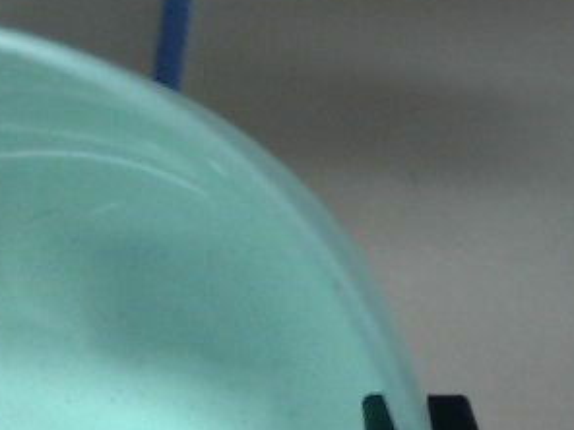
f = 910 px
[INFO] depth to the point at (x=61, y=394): 19.5 cm
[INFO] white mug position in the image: Can't see any white mug
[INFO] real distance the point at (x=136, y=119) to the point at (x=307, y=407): 6.6 cm
